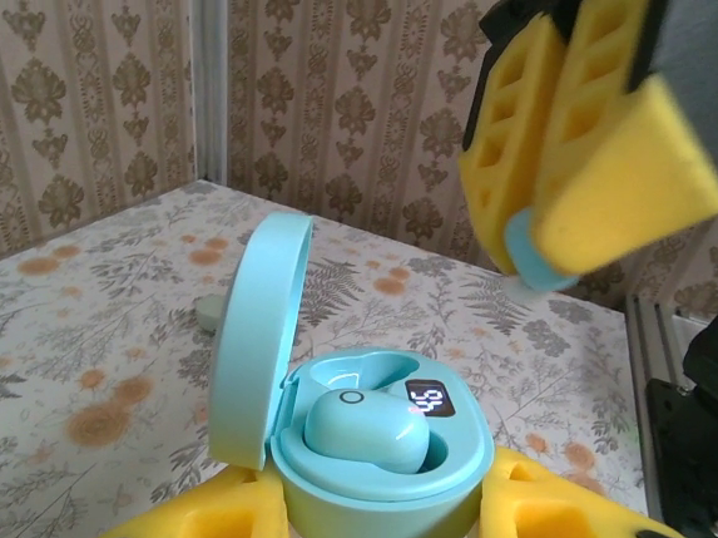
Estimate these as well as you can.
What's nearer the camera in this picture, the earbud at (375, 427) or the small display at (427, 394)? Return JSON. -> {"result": "earbud"}
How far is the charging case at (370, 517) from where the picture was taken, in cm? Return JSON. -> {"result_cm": 7.0}
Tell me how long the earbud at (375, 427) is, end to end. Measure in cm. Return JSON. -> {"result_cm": 2.0}
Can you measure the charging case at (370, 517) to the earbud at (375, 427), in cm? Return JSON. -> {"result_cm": 1.3}
